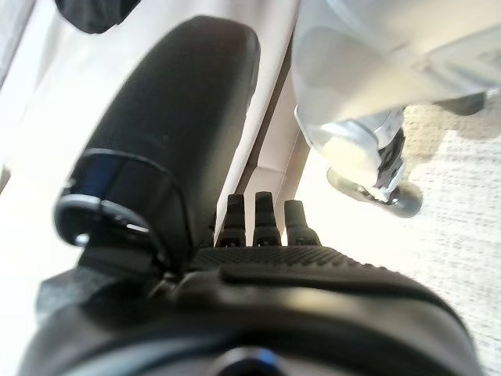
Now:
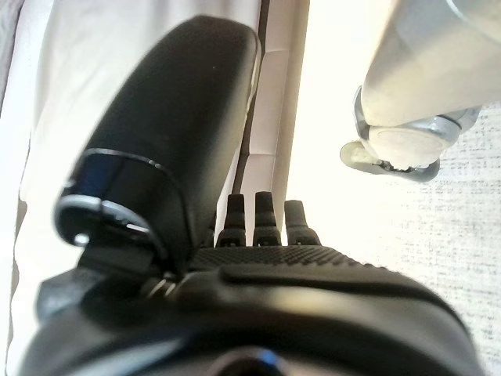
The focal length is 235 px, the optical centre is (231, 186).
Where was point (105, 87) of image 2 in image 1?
[113, 64]
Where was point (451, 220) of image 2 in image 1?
[463, 279]
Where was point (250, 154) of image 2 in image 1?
[259, 167]
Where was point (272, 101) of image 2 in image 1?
[293, 112]
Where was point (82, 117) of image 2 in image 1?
[83, 92]
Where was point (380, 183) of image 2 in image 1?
[393, 223]
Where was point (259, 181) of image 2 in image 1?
hidden
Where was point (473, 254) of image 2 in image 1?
[480, 321]
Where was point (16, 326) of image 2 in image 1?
out of view
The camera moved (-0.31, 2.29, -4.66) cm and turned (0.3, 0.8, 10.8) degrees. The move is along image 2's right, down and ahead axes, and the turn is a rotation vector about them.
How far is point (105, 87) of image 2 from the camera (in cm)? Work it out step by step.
Match in image 1: (113, 64)
Lens distortion: small
Without the rotation = (113, 64) rotated by (-0.3, -0.8, -10.8) degrees = (88, 89)
Shift in x = 88 - 105 = -17 px
Pixels from centre = 88 - 231 = -143 px
Depth = (focal length × move right - pixels from centre × move ahead) / shift = (235 × (-0.31) - (-143) × (-4.66)) / (-17) = (-72.85 - 666.38) / (-17) = -739.23 / (-17) = 43.5 cm
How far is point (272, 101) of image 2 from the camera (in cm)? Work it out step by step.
Match in image 1: (293, 112)
Lens distortion: small
Without the rotation = (293, 112) rotated by (-0.3, -0.8, -10.8) degrees = (275, 104)
Shift in x = 275 - 272 = 3 px, too small to triangulate
Depth by eye ≈ 50.3 cm
